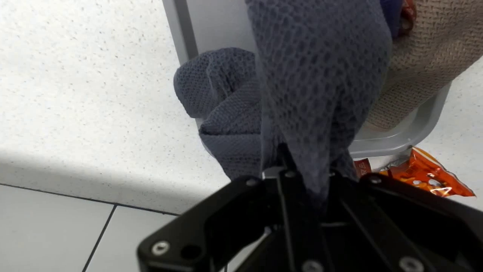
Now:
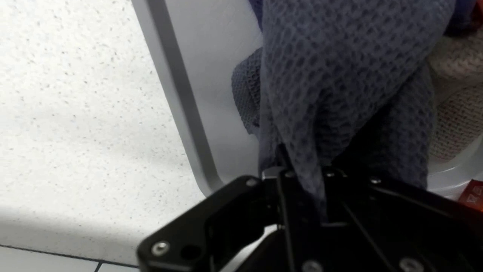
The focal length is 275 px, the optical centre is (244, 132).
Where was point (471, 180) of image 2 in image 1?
[408, 145]
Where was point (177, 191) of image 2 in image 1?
[183, 147]
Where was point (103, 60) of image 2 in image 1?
[132, 40]
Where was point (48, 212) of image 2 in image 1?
[75, 162]
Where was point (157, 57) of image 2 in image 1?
[177, 41]
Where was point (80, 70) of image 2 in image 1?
[113, 46]
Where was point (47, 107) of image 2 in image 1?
[82, 75]
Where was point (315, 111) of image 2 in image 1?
moved
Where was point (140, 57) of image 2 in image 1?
[162, 40]
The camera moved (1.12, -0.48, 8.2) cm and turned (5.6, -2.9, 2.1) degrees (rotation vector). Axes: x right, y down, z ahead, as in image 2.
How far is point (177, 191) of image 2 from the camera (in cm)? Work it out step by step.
Same point in image 1: (183, 147)
Lens distortion: small
Corrected for the turn = (183, 147) rotated by (-5.6, 2.9, -2.1) degrees = (198, 176)
Disparity in x = 198 - 177 = 21 px
Pixels from centre = 198 - 244 = -46 px
Depth = (focal length · move right - pixels from centre · move ahead) / disparity = (275 · 1.12 - (-46) · 8.2) / 21 = (308 - (-377.2)) / 21 = 685.2 / 21 = 32.6 cm
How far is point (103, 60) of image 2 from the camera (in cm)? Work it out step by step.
Same point in image 1: (132, 40)
Lens distortion: small
Corrected for the turn = (132, 40) rotated by (-5.6, 2.9, -2.1) degrees = (148, 74)
Disparity in x = 148 - 103 = 45 px
Pixels from centre = 148 - 244 = -96 px
Depth = (focal length · move right - pixels from centre · move ahead) / disparity = (275 · 1.12 - (-96) · 8.2) / 45 = (308 - (-787.2)) / 45 = 1095.2 / 45 = 24.3 cm
